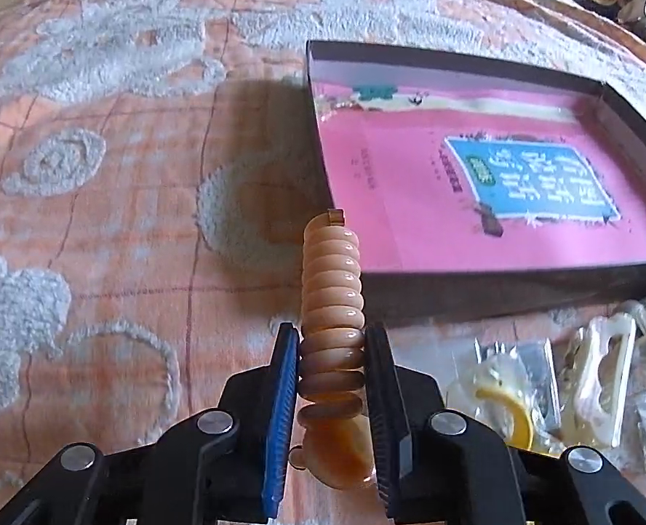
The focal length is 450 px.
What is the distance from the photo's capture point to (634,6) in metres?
1.206

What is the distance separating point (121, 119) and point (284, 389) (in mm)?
269

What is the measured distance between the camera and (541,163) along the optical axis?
0.298 meters

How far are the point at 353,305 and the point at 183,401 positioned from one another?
90 millimetres

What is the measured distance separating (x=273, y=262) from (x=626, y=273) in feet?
0.613

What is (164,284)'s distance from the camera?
20.2 cm

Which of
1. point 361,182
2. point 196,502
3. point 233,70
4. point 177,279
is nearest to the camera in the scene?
point 196,502

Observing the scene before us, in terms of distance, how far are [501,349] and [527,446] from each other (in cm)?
5.0

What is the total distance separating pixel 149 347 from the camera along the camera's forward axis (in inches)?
7.09

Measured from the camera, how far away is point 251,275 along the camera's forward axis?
0.701 feet

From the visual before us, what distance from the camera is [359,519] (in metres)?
0.153

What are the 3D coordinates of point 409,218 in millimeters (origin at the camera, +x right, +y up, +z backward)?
(49, 25, -250)

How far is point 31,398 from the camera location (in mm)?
159

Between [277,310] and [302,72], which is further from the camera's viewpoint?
[302,72]

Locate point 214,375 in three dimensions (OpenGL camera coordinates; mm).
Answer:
(-44, -47, -177)

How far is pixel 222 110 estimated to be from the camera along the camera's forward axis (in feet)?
0.998

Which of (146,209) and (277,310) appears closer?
(277,310)

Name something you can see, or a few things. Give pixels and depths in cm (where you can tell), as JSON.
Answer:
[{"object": "yellow hoop earrings", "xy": [512, 411]}, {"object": "amber spiral hair clip", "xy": [332, 306], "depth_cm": 12.4}]
